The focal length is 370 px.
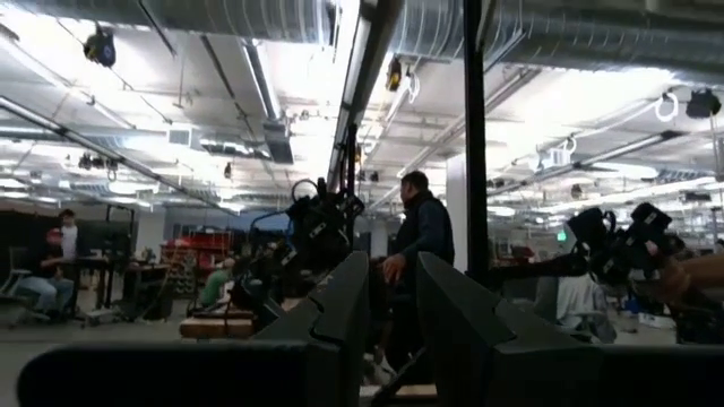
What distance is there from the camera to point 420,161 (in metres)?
5.671

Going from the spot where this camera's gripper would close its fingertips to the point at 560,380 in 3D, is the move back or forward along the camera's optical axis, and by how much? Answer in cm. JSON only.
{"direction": "back", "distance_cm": 7.2}

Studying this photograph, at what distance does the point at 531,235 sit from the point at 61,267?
6682mm

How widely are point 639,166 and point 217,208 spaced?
6.337 metres

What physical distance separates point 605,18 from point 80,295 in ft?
22.913

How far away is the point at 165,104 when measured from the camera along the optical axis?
4.753 m

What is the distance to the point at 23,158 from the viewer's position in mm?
5532

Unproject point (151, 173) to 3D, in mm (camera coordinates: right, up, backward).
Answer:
(-3365, 522, -5745)

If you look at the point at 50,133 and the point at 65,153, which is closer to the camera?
the point at 50,133

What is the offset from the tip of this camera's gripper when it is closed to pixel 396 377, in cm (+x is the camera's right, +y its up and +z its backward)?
(5.7, -33.6, -65.0)

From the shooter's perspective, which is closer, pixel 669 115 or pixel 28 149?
pixel 669 115

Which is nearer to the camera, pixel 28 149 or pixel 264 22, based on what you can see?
pixel 264 22

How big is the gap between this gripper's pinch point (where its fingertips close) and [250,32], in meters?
2.925

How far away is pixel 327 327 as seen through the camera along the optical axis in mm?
64

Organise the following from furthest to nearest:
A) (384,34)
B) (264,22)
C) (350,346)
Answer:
1. (264,22)
2. (384,34)
3. (350,346)

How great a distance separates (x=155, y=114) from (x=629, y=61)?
5.405 metres

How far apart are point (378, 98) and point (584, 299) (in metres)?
2.977

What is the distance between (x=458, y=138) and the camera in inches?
199.40

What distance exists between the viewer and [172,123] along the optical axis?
526.5cm

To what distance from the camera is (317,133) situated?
202.65 inches

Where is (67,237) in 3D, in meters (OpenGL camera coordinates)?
(-4.204, -0.444, -5.131)

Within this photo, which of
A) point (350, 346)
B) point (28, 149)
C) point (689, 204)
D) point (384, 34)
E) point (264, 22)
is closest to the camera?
point (350, 346)

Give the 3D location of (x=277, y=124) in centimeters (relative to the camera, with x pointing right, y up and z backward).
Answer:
(-113.4, 107.0, -479.6)

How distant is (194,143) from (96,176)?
176.4cm

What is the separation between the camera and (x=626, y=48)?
2.785 metres

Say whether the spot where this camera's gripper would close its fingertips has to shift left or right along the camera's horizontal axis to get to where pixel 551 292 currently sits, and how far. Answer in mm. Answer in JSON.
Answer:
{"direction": "right", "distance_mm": 1358}

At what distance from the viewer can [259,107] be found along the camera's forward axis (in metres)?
4.901
